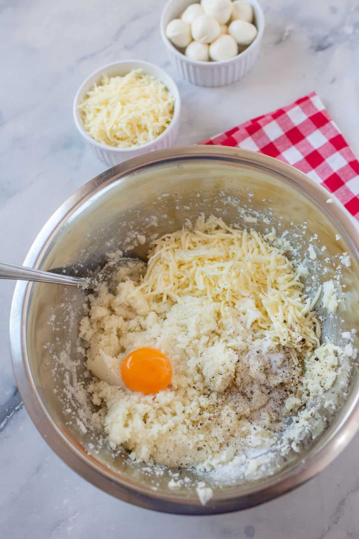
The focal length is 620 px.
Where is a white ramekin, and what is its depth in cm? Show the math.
Location: (138, 150)
Opposite edges: (119, 162), (138, 60)
Apparent span = sqrt((138 - 119)^2 + (162 - 60)^2) = 104 px
True span ≈ 8.9 cm
Depth = focal length * true span / apparent span = 620 * 8.9 / 104 = 53.1 cm
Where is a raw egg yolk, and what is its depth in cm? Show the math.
Location: (146, 371)
Opposite edges: (121, 369), (172, 372)
Apparent span = sqrt((172 - 121)^2 + (372 - 369)^2) = 51 px
True span ≈ 3.7 cm
Depth = focal length * true span / apparent span = 620 * 3.7 / 51 = 45.0 cm
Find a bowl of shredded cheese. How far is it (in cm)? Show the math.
Location: (127, 110)
Opposite edges: (76, 126), (179, 94)
Apparent span = sqrt((179 - 76)^2 + (126 - 94)^2) = 108 px
True span ≈ 9.0 cm
Depth = focal length * true span / apparent span = 620 * 9.0 / 108 = 51.7 cm
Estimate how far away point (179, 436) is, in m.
0.429
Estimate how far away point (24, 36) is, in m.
0.597
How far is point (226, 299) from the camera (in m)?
0.469
